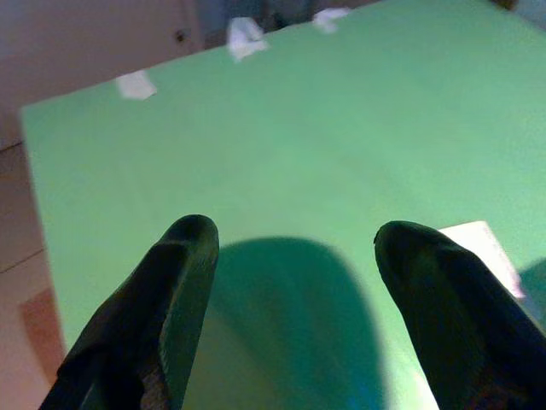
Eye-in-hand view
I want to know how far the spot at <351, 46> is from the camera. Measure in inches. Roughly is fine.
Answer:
16
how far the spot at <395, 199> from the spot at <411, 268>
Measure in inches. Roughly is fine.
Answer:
9
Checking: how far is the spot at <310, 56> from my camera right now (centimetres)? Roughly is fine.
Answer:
40
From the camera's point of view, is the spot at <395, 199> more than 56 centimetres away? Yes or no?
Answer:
no
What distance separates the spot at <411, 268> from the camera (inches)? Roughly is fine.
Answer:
3
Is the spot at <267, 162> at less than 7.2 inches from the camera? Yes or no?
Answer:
no
